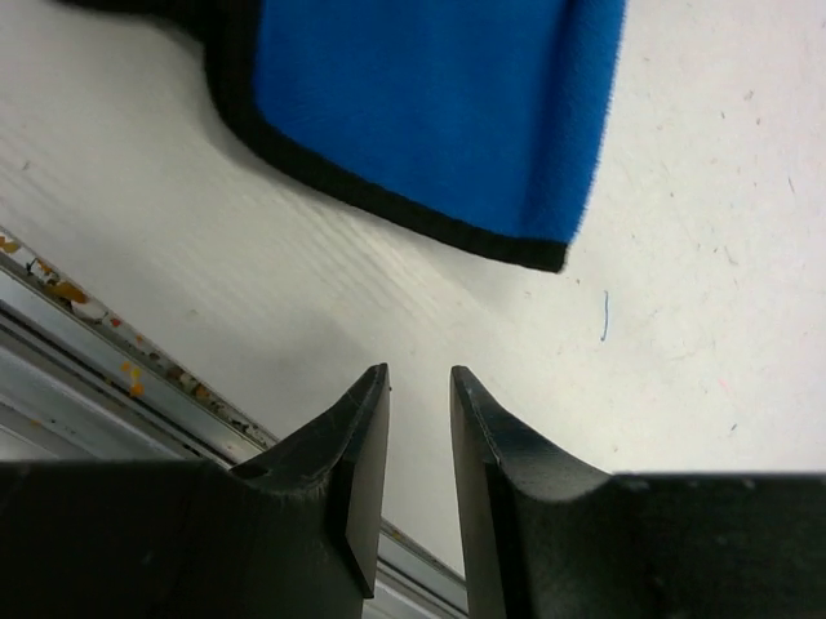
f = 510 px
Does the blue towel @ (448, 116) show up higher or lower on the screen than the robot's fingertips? Higher.
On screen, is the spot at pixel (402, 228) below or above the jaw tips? Above.
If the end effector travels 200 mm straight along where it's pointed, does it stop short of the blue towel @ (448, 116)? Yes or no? No.
